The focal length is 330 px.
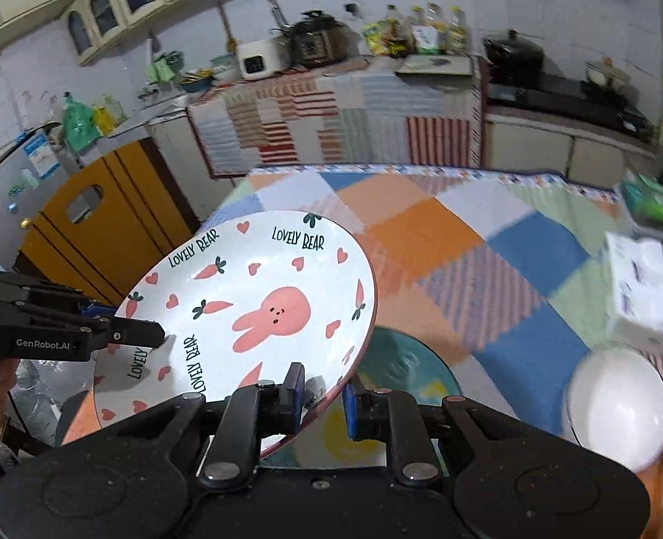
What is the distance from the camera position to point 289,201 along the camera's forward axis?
0.605 metres

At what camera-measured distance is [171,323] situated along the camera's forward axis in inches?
8.78

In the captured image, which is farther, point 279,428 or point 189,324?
point 189,324

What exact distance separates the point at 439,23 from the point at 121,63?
2167 millimetres

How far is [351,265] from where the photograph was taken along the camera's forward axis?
0.188m

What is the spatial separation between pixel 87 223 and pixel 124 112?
2115 millimetres

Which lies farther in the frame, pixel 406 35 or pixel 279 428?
pixel 406 35

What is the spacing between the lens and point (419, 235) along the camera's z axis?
1.542 ft

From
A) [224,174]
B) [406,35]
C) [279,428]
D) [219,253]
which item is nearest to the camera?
[279,428]

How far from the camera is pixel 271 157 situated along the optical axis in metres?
1.592

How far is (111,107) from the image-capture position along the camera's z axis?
6.269 feet

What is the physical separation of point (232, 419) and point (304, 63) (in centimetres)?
167.5

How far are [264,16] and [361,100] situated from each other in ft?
2.808

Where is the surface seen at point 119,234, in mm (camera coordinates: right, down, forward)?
(-464, -87, 635)

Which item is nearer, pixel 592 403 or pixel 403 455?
pixel 403 455

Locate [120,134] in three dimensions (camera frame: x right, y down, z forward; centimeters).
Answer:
(-141.4, -95.4, 183.4)

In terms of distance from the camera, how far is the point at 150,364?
0.194m

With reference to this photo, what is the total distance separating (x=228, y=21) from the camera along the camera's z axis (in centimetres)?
147.1

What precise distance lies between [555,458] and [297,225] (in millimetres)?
199

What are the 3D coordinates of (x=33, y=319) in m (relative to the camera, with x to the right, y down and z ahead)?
(-0.172, 0.024, 0.136)

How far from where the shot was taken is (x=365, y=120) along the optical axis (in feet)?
4.232

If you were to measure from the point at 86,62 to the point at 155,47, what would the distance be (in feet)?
1.852

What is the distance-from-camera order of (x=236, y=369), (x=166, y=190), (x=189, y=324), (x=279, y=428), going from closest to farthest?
(x=279, y=428) → (x=236, y=369) → (x=189, y=324) → (x=166, y=190)
